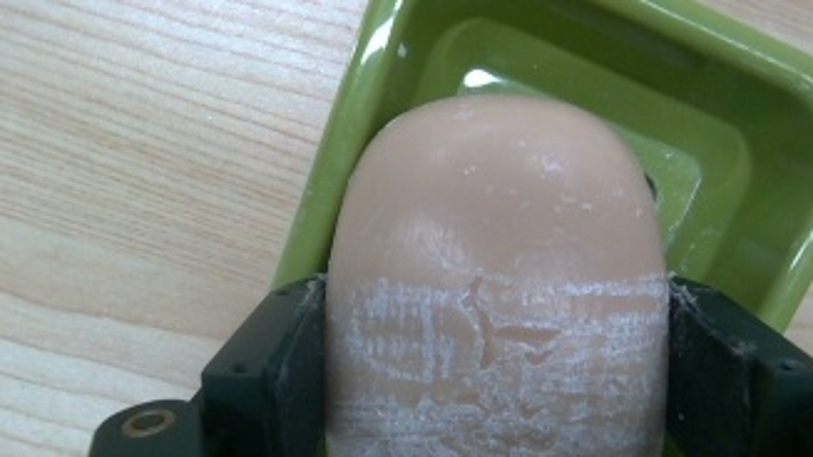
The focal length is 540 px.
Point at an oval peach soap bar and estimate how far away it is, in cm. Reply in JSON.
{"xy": [498, 284], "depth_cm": 7.5}
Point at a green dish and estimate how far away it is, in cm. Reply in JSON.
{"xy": [732, 115], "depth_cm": 10.9}
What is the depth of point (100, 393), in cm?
13.1
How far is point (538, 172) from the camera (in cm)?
7.8
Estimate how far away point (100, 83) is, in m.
0.12
